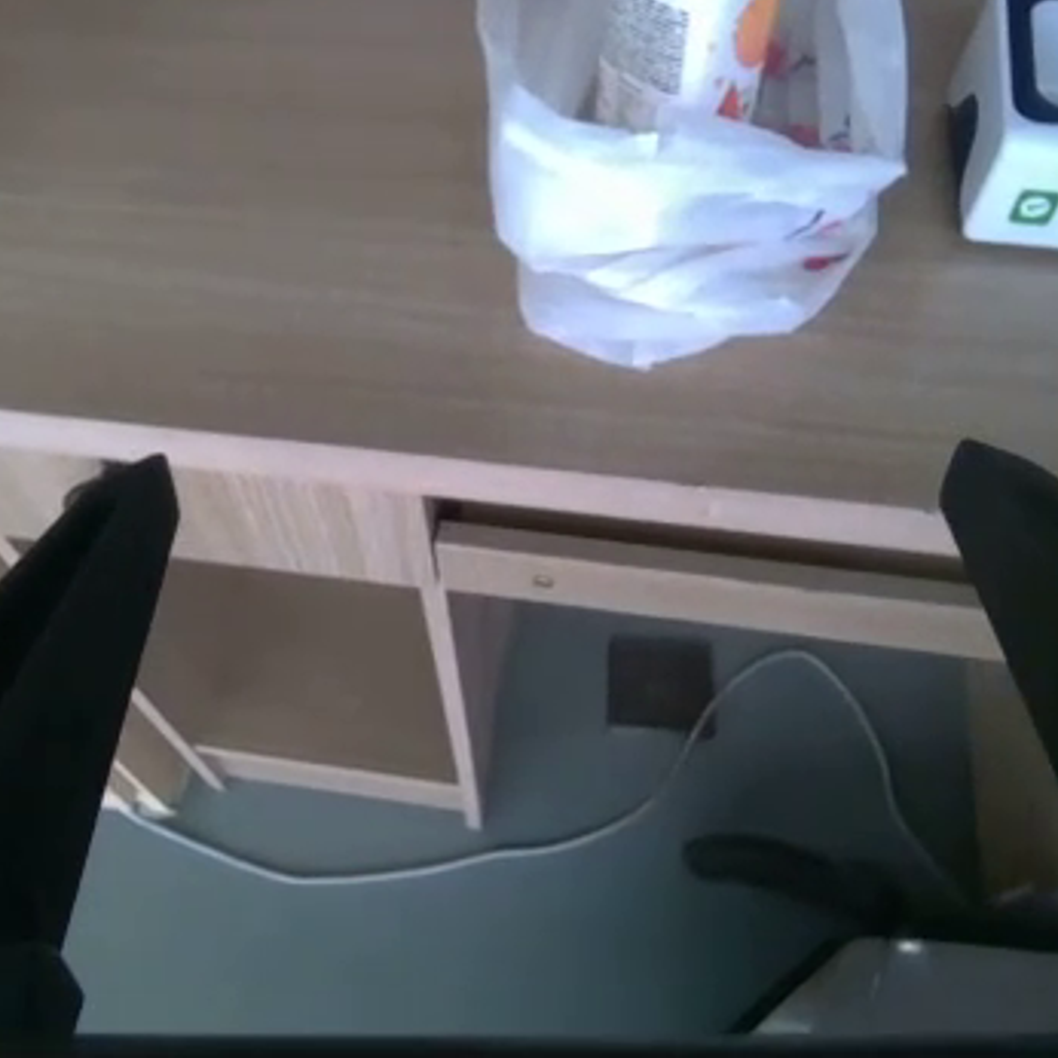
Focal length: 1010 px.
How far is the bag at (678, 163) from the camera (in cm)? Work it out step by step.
Real size ~ 15.8 cm
Endpoints: (490, 163), (903, 163)
Size in the image = 903 - 490 = 413 px
Distance = focal length * real size / size in the image = 1010 * 15.8 / 413 = 38.6 cm
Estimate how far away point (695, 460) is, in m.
0.397
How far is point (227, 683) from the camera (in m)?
0.982
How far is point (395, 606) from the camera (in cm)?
102.2
